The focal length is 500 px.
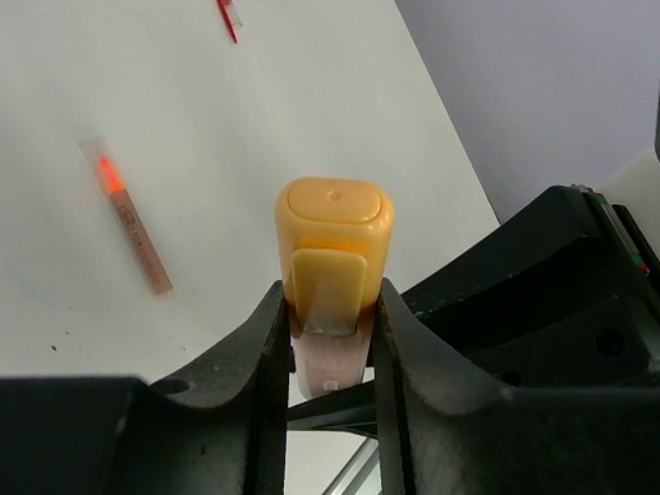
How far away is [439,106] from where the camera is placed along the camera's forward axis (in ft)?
2.207

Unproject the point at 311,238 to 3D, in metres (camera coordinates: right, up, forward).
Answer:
(-0.004, 0.002, 0.101)

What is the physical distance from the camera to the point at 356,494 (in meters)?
0.427

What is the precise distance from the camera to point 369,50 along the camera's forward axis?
0.592m

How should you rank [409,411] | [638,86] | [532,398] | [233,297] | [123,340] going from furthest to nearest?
[638,86]
[233,297]
[123,340]
[409,411]
[532,398]

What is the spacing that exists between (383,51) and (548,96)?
235 millimetres

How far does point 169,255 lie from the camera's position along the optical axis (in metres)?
0.362

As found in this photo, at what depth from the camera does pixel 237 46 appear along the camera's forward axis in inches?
17.73

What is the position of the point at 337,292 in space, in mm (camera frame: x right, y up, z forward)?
(2, -10, 114)

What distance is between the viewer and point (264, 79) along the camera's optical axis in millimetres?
464

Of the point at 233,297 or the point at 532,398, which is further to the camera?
the point at 233,297

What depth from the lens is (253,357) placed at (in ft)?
0.299

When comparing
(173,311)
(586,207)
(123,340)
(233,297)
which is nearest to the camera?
(586,207)

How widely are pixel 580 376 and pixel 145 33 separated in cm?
38.7

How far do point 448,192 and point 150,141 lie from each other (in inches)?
15.33

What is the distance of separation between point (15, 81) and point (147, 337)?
0.185 meters

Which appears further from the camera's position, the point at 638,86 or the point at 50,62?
the point at 638,86

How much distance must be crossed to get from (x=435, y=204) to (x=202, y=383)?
0.558m

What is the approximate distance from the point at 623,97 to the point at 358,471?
537 mm

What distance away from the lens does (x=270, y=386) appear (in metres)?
0.093

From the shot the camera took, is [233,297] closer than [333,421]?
No

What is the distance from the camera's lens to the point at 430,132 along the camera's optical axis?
64.1cm

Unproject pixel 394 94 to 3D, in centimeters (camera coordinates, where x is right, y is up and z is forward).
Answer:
(7.9, 18.9, 60.7)
